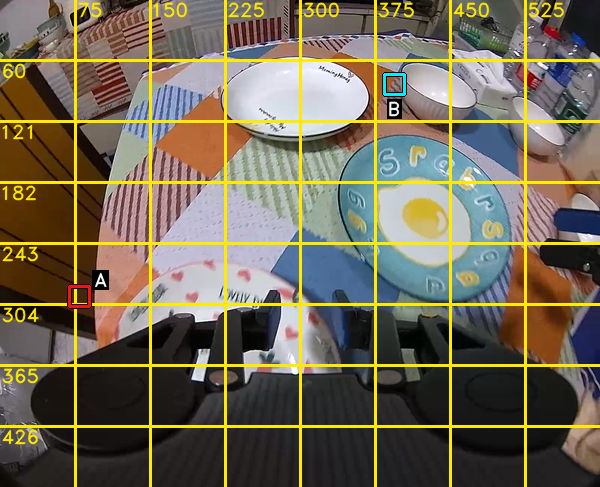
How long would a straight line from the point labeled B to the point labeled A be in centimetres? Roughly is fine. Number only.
69

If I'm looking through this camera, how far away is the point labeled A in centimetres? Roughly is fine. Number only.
39

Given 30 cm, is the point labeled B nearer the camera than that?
No

